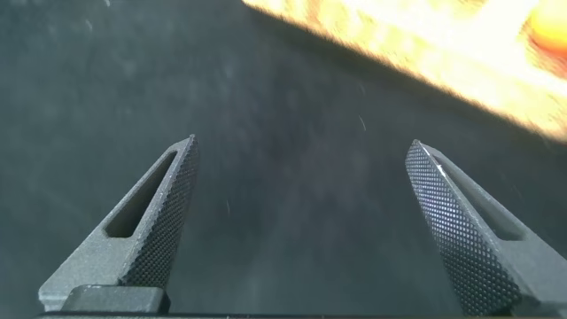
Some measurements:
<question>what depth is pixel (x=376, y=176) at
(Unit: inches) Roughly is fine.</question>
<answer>Its depth is about 12 in.</answer>
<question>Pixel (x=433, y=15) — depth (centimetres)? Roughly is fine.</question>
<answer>Pixel (x=433, y=15) sits about 31 cm away.</answer>
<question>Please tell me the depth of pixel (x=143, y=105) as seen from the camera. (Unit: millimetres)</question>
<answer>Maybe 331 mm.</answer>
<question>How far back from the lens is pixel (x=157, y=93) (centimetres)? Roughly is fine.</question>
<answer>It's roughly 33 cm from the lens.</answer>
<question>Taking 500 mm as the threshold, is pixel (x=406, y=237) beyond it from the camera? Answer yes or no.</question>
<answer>No.</answer>
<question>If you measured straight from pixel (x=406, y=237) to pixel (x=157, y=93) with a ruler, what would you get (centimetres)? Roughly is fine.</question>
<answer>The distance is about 31 cm.</answer>
